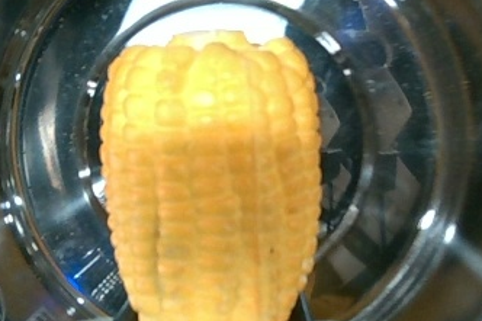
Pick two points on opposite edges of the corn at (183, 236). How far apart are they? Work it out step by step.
Real size ~ 4.4 cm
Endpoints: (112, 236), (315, 236)
Size in pixels = 315 - 112 = 203 px
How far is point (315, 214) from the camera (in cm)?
12.4
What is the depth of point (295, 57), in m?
0.13
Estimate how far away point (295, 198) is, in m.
0.12
